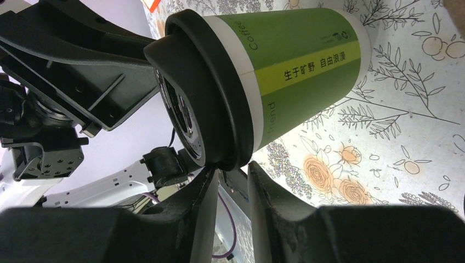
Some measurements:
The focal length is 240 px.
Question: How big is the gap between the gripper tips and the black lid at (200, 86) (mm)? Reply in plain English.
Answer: Distance from the fingertips to the black lid at (200, 86): 69 mm.

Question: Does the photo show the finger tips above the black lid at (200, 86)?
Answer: No.

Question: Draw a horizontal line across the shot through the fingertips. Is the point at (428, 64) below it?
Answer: No.

